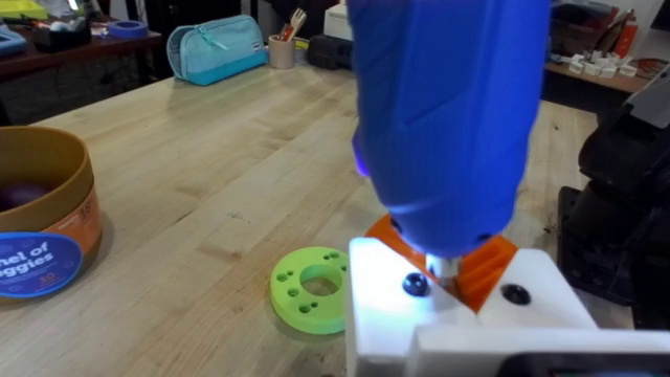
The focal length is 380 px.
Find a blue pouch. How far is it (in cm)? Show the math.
Pixel: (218, 47)
Opposite edges: (211, 21), (222, 79)
Apparent size = √((222 − 211)² + (79 − 21)²) = 59 px
Physical size ≈ 11.2 cm
Distance from the camera = focal length × physical size ÷ apparent size = 380 × 11.2 ÷ 59 = 72.1 cm
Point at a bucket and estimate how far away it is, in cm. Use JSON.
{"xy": [43, 226], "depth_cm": 28.5}
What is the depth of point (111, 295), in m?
0.330
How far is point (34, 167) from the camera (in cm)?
36.2
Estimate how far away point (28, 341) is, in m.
0.290
